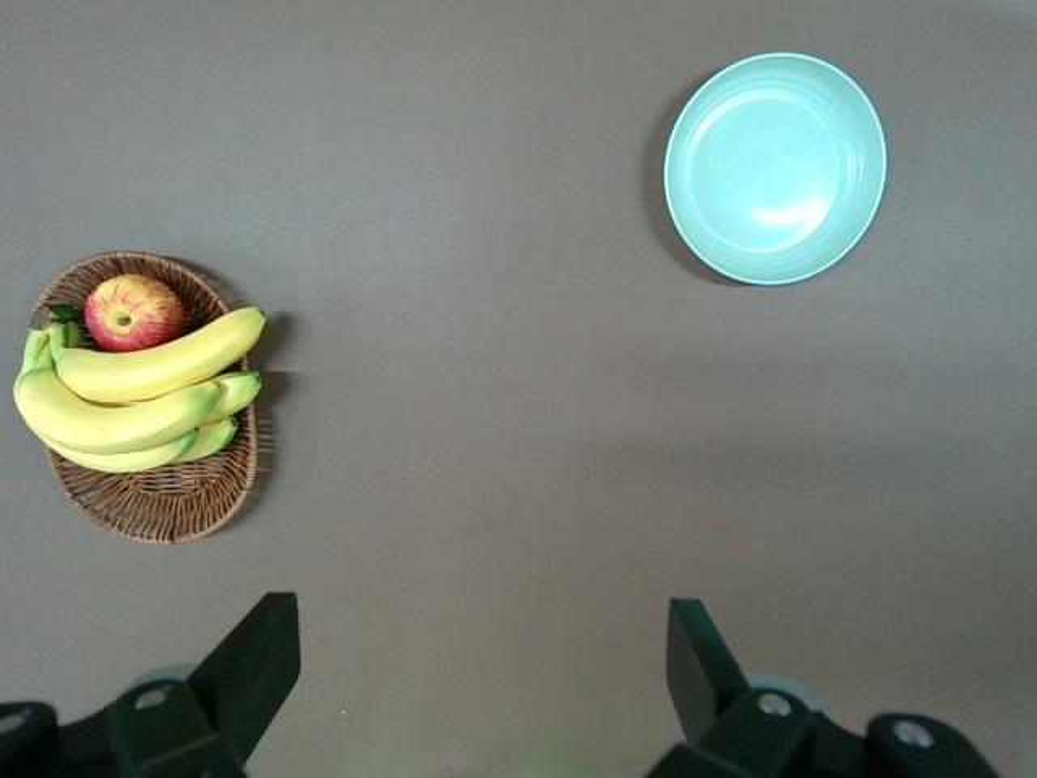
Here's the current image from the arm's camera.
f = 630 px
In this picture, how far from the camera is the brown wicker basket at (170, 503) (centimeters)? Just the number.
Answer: 61.9
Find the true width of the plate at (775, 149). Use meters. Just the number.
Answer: 0.197
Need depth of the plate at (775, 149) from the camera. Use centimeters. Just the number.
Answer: 57.1
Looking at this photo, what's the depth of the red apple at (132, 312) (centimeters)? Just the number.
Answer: 53.0
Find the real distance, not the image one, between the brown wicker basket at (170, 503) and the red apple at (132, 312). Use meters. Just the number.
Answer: 0.200
